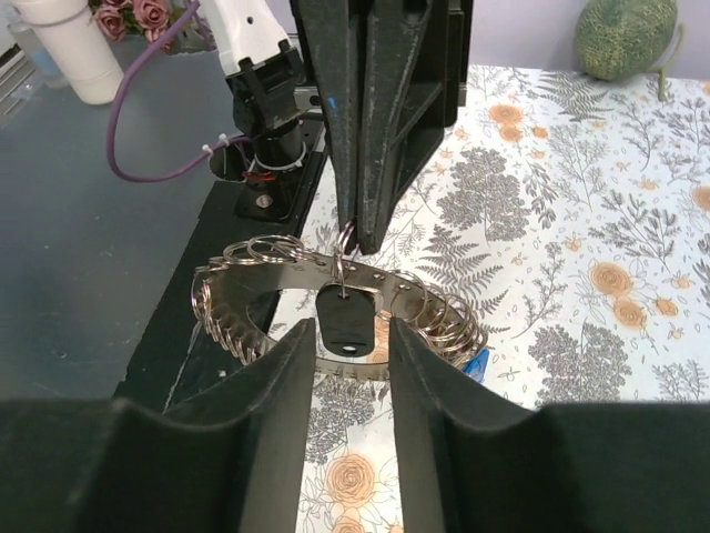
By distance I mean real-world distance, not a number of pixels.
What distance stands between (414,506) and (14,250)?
600mm

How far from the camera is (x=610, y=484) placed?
31 mm

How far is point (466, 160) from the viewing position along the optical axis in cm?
55.6

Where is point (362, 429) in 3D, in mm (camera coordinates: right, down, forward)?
(6, 137, 377)

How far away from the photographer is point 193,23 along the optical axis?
0.725 meters

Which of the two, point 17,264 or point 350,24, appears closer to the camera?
point 350,24

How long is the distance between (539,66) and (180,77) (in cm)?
58.8

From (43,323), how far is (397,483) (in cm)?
39.5

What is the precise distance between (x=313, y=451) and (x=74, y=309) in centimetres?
30.3

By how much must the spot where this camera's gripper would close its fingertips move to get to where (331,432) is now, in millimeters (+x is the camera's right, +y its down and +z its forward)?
(-20, 120, 228)

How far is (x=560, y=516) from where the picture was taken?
0.034 m

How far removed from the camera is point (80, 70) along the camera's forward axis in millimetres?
620

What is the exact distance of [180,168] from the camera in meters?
0.576

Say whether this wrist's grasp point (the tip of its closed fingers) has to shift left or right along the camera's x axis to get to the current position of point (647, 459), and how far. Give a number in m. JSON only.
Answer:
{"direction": "right", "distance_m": 0.023}

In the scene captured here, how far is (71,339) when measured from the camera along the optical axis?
44.3cm

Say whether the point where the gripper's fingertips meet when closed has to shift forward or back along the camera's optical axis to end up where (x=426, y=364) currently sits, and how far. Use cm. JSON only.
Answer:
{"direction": "back", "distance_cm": 4.9}

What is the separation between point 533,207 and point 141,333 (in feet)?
1.485

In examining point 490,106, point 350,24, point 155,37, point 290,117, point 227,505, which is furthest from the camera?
point 155,37

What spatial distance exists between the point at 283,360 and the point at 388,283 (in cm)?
6.9

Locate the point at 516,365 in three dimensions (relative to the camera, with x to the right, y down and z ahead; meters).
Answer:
(0.149, 0.087, 0.402)

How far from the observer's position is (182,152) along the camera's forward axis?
59.5cm

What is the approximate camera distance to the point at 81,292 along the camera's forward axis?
475mm

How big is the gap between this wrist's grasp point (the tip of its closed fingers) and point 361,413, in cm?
25.9

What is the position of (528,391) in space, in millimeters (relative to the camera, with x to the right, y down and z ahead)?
(155, 107, 389)

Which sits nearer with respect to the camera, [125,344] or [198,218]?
[125,344]

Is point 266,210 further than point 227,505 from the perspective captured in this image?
Yes

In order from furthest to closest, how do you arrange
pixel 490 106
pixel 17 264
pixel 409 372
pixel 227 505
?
pixel 490 106
pixel 17 264
pixel 409 372
pixel 227 505
